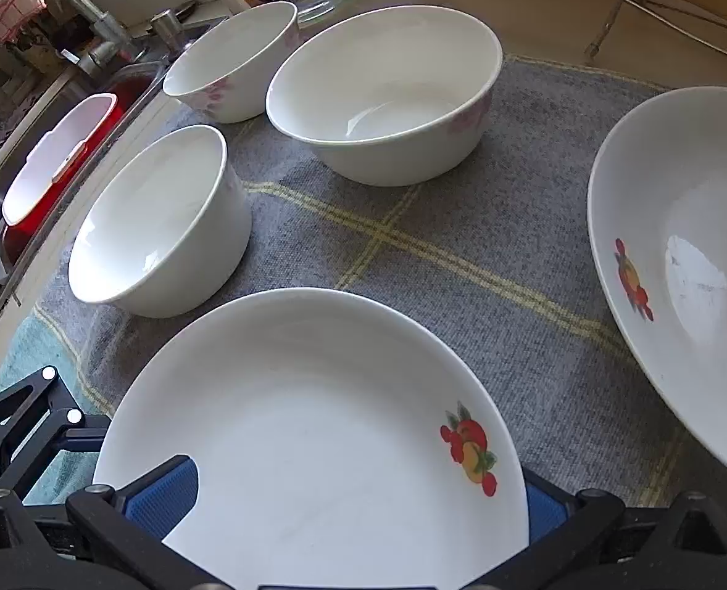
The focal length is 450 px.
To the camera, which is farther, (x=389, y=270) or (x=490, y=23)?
(x=490, y=23)

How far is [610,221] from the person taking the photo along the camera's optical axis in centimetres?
14.7

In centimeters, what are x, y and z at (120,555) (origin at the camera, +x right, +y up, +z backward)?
(-3.9, -4.0, -5.7)

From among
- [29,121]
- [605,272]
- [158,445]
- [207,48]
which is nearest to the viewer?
[605,272]

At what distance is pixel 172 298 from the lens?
0.664ft

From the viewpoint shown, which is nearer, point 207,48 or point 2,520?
point 2,520

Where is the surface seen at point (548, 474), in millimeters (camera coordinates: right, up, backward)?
(63, -58, -138)

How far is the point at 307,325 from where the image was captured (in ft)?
0.509

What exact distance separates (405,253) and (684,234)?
12.1cm

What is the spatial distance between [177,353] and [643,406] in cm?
17.1

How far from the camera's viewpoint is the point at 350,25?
21.7 centimetres

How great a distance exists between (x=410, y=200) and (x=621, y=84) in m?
0.139

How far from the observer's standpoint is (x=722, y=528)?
0.058 m

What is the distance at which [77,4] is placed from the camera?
0.443 meters

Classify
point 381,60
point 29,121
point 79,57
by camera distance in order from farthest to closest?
point 29,121 → point 79,57 → point 381,60

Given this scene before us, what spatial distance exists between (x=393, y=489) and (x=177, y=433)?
0.279 feet

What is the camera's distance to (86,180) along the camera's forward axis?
15.37 inches

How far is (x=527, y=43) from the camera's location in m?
0.245

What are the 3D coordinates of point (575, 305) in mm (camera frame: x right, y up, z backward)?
(81, -2, -164)

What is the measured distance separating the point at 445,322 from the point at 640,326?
2.98 inches

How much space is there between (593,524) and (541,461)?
75 mm

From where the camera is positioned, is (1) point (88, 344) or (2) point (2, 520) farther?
(1) point (88, 344)

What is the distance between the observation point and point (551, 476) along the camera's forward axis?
0.450 feet
